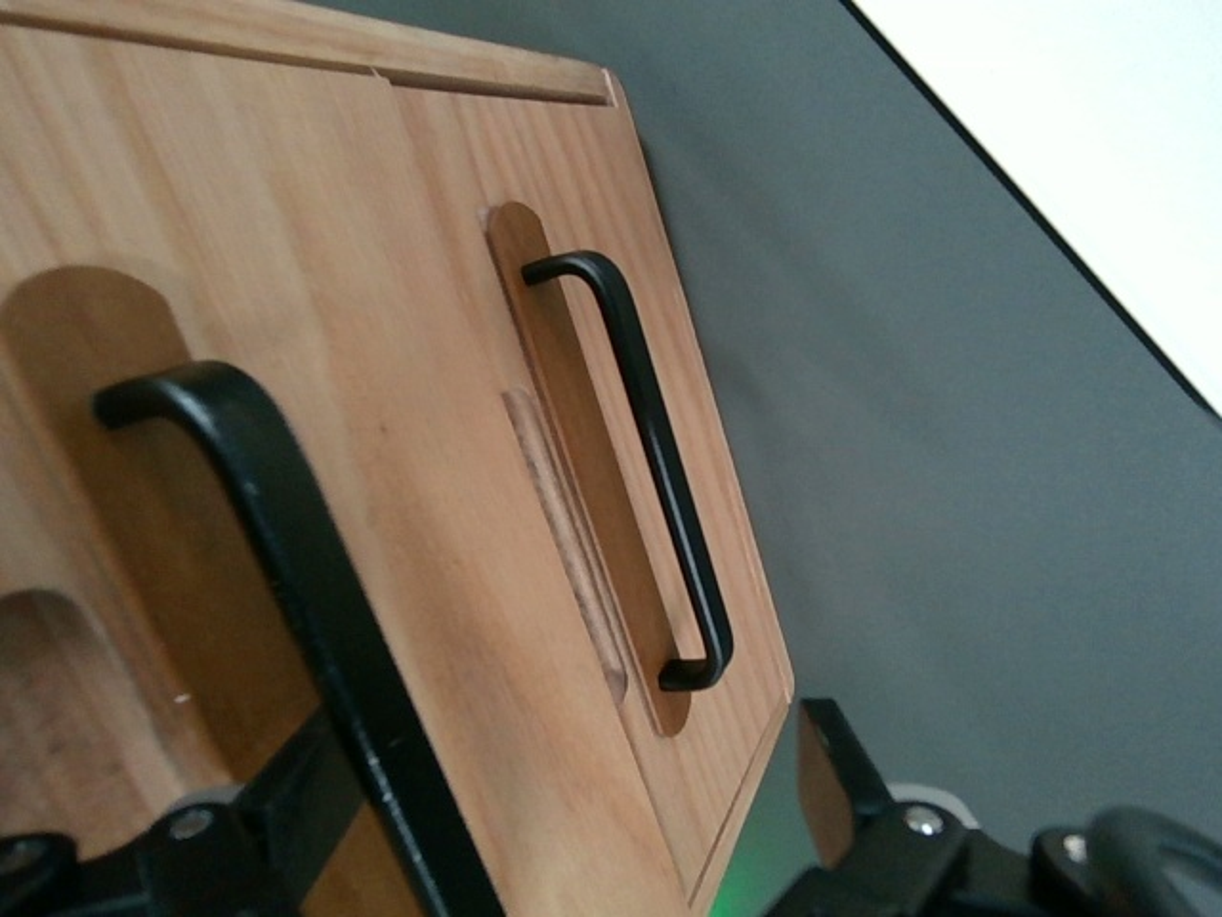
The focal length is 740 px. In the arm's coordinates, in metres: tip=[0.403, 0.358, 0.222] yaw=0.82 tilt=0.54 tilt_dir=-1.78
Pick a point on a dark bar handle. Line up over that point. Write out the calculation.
Dark bar handle: pixel (226, 411)
Going straight down, the gripper lands at: (828, 395)
Gap right in the picture ≈ -0.039 m
Gap up in the picture ≈ 0.072 m (as if seen from straight overhead; perspective puts the point's pixel below the landing spot)
Picture right, in the arm's axes = (cos(yaw), sin(yaw)) = (cos(0.82), sin(0.82)) = (0.682, 0.731)
Picture up, in the arm's axes = (-sin(yaw), cos(yaw)) = (-0.731, 0.682)
Move = gap right × picture right + gap up × picture up = -0.039 × (0.682, 0.731) + 0.072 × (-0.731, 0.682) = (-0.079, 0.021) m
New position = tip + move = (0.403, 0.358) + (-0.079, 0.021) = (0.324, 0.379) m
Distance to move = √((-0.079)² + 0.021²) = 0.082 m
Lined up before moving (within 0.02 m)? 0.082 ≥ 0.02, so no
